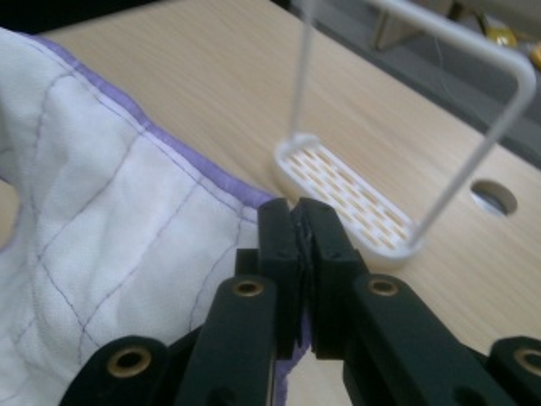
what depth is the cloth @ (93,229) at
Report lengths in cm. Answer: 15.4 cm
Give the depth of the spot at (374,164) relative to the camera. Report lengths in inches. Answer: 15.9 in
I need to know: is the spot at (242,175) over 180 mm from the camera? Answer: yes
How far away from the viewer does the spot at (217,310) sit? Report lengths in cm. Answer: 6.3 cm
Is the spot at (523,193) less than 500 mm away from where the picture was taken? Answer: yes
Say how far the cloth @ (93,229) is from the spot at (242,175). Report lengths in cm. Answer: 23.0 cm
